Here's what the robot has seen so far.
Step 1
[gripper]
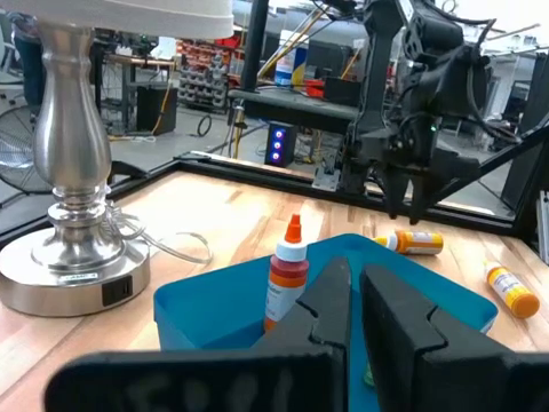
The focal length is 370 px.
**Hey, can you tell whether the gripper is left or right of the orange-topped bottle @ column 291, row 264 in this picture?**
right

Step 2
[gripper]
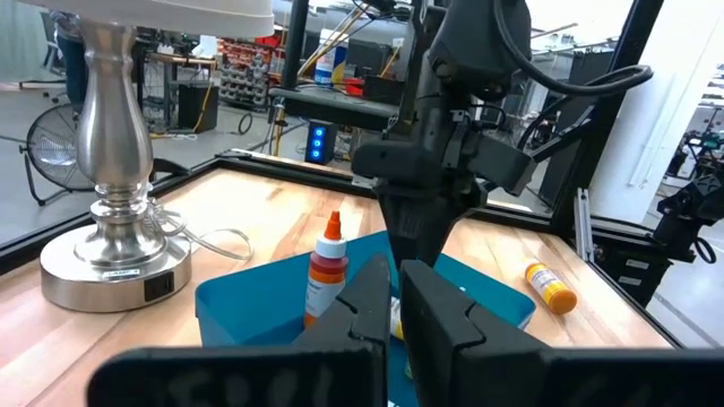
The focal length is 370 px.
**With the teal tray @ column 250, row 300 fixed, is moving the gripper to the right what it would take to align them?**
no

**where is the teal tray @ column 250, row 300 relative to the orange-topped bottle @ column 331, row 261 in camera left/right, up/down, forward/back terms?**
left: 3.0 inches, down: 1.6 inches and forward: 0.8 inches

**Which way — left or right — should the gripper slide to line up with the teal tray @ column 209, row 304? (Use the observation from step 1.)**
left

